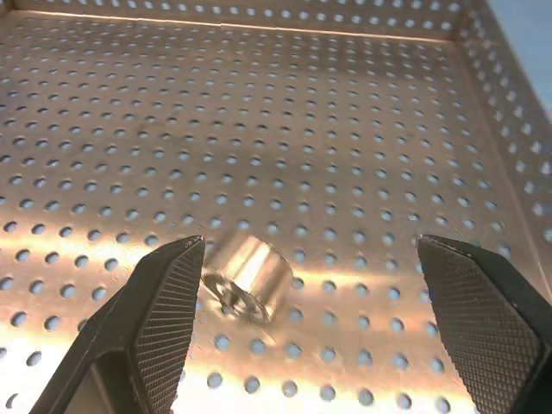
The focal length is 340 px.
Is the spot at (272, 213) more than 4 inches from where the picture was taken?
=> Yes
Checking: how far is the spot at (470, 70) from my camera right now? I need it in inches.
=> Maybe 11.1 inches.
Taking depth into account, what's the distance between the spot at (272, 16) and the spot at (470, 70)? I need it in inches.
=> I'd say 7.0 inches.
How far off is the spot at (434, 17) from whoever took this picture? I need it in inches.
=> Close to 11.7 inches.
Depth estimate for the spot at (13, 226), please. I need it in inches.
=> Depth: 7.7 inches.
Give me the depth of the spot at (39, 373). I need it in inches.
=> 5.9 inches from the camera.
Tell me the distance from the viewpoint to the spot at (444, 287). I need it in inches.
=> I'd say 3.4 inches.
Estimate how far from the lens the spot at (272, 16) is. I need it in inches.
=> Depth: 12.1 inches.
